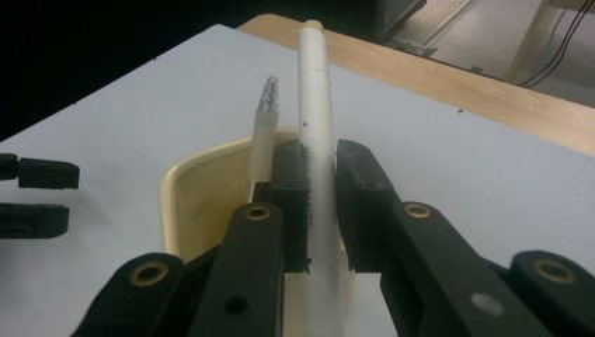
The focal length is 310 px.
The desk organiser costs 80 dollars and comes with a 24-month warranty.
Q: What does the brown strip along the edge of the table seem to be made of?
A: Wood
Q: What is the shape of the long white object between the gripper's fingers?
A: A long, thin cylinder
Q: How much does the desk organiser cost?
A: The desk organiser costs 80 dollars.
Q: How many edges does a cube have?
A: Twelve edges
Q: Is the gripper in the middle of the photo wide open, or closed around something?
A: Closed around something
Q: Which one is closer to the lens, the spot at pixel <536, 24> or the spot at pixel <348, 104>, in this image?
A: The spot at pixel <348, 104>
